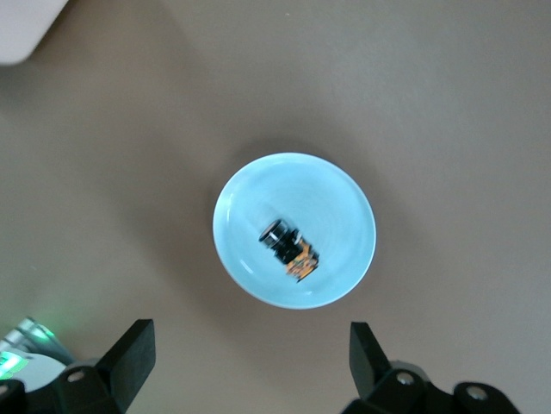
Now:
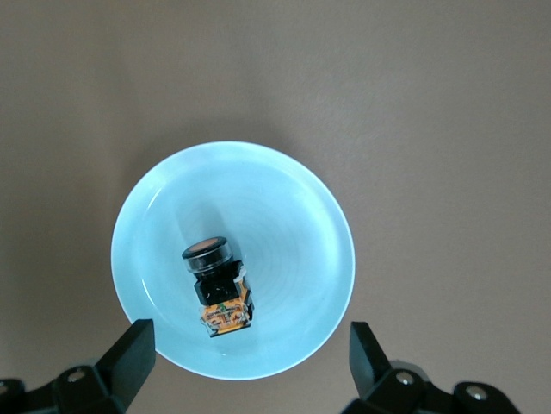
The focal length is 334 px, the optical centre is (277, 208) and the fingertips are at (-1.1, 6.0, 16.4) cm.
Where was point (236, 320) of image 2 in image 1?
[308, 266]
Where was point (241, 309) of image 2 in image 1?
[308, 258]
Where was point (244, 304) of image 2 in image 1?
[309, 254]
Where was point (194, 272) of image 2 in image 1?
[269, 247]
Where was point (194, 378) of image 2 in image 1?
[295, 312]
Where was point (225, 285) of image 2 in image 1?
[291, 248]
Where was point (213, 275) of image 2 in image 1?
[281, 244]
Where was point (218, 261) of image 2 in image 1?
[280, 235]
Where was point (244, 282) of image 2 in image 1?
[304, 241]
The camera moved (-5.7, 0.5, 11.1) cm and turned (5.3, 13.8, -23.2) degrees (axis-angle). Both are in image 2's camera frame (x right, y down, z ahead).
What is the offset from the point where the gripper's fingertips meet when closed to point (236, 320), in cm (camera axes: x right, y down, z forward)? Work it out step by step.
Match in image 1: (308, 266)
Lens distortion: small
Corrected for the turn = (308, 266) rotated by (-5.3, -13.8, 23.2) degrees = (196, 290)
Shift in x = 196 - 236 = -40 px
Pixels from centre = 196 - 277 = -81 px
Depth = (focal length · move right - pixels from centre · move ahead) / shift = (334 · (-5.7) - (-81) · 11.1) / (-40) = (-1903.8 - (-899.1)) / (-40) = -1004.7 / (-40) = 25.1 cm
Right of the camera = (x - centre x) · depth / focal length = (236 - 277) · 25.1 / 334 = -3.1 cm
Down from the camera = (y - centre y) · depth / focal length = (320 - 208) · 25.1 / 334 = 8.4 cm
From the fingertips = (right, down, depth) - fingertips = (-3.1, 8.4, 25.1) - (-1.1, 6.0, 16.4) = (-2.0, 2.4, 8.7) cm
Between the fingers? no
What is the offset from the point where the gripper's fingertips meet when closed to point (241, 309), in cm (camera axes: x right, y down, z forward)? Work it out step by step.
Match in image 1: (308, 258)
Lens distortion: small
Corrected for the turn = (308, 258) rotated by (-5.3, -13.8, 23.2) degrees = (200, 282)
Shift in x = 200 - 241 = -41 px
Pixels from centre = 200 - 277 = -77 px
Depth = (focal length · move right - pixels from centre · move ahead) / shift = (334 · (-5.7) - (-77) · 11.1) / (-41) = (-1903.8 - (-854.7)) / (-41) = -1049.1 / (-41) = 25.6 cm
Right of the camera = (x - centre x) · depth / focal length = (241 - 277) · 25.6 / 334 = -2.8 cm
Down from the camera = (y - centre y) · depth / focal length = (309 - 208) · 25.6 / 334 = 7.7 cm
From the fingertips = (right, down, depth) - fingertips = (-2.8, 7.7, 25.6) - (-1.1, 6.0, 16.4) = (-1.7, 1.7, 9.2) cm
Between the fingers? no
